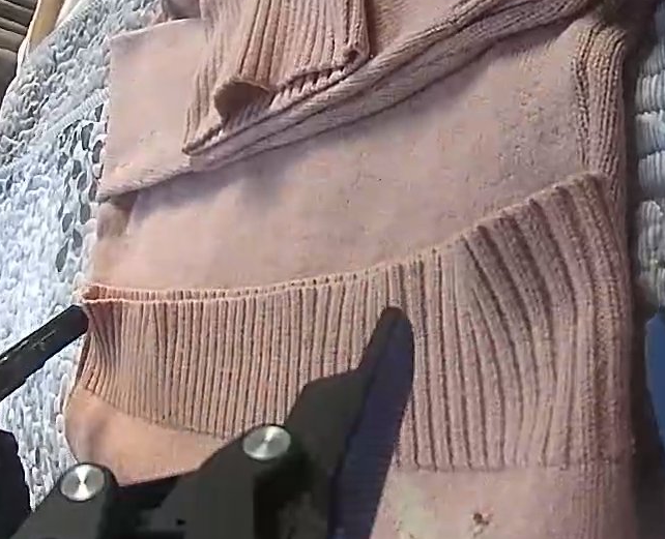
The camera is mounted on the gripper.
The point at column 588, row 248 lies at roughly 7.0 inches from the camera.
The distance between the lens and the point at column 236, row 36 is 14.3 inches.
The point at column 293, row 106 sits 12.9 inches from the camera.
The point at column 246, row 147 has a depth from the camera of 14.7 inches.
